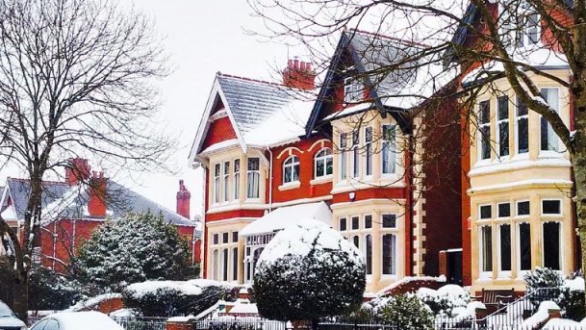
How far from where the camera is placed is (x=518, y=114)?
25338 millimetres

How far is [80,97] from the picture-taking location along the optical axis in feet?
100

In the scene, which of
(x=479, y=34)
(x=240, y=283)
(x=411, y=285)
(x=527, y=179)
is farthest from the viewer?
(x=240, y=283)

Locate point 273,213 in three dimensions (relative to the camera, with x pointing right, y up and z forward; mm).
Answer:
(-799, -2026, 36363)

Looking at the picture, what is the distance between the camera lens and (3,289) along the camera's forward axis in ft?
147

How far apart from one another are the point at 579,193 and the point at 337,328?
8110mm

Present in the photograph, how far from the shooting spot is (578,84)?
1117 centimetres

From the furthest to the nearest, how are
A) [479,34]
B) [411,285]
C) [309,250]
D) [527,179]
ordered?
[411,285] → [527,179] → [309,250] → [479,34]

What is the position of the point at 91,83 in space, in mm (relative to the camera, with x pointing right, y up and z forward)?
(-7065, 2882, 30780)

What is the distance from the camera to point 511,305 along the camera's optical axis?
22.3m

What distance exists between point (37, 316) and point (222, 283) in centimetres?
1099

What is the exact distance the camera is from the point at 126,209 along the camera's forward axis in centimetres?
3381

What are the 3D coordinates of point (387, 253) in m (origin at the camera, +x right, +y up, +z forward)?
(3.45, -3.23, 31.28)

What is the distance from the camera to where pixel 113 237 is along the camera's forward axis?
132 ft

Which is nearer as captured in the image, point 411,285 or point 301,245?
point 301,245

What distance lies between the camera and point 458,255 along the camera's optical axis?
30.6 m

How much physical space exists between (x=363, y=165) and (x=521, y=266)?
26.6 ft

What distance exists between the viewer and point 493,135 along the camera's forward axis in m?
26.1

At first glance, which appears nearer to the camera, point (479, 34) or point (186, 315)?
point (479, 34)

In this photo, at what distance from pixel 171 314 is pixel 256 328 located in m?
9.53

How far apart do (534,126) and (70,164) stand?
1578 cm

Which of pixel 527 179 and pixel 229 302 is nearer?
pixel 527 179

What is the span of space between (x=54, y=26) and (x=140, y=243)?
526 inches
